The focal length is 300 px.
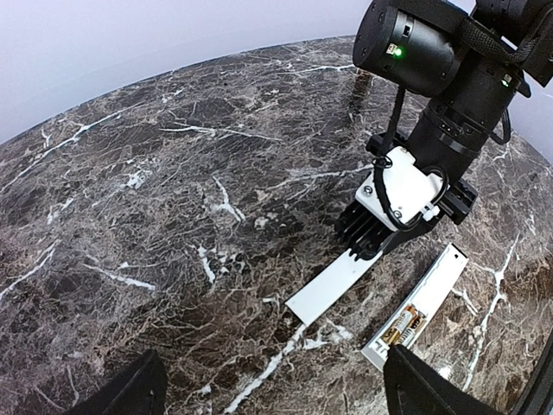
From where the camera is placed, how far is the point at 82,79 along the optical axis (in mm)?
425

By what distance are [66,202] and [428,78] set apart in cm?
38.0

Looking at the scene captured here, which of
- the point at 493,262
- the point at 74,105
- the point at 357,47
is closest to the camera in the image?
the point at 357,47

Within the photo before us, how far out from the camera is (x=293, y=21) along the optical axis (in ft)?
1.969

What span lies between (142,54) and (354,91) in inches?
15.54

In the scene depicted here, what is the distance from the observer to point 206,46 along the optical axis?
532 mm

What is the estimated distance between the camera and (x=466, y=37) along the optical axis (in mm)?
133

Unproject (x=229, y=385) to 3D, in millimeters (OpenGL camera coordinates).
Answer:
(-32, -140, -206)

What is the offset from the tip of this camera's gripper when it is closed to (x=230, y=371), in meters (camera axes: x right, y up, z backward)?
(-0.034, -0.077, -0.120)

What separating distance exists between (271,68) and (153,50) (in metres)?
0.228

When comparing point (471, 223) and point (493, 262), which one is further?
point (471, 223)

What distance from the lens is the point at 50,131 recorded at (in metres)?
0.379

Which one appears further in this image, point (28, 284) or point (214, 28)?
point (214, 28)

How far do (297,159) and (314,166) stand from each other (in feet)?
0.076

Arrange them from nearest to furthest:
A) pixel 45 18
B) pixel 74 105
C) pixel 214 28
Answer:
pixel 45 18 < pixel 74 105 < pixel 214 28

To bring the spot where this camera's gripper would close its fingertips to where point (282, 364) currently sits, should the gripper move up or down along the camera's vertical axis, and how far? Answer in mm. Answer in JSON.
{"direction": "down", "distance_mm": 73}

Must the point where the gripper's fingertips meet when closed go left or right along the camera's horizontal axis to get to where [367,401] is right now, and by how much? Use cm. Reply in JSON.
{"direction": "right", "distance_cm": 7.9}

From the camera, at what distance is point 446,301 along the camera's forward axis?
257mm

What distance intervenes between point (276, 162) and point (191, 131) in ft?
0.412

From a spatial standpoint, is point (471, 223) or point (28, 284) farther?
point (471, 223)

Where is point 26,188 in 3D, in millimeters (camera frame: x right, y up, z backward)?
(-329, 27, -308)

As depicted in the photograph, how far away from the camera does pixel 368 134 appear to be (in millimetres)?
406

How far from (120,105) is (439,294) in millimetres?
501

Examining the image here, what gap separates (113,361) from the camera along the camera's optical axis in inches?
8.09

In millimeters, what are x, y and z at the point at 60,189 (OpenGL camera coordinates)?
(-265, 24, -311)

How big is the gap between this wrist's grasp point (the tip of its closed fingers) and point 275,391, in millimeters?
145

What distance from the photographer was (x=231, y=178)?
0.336m
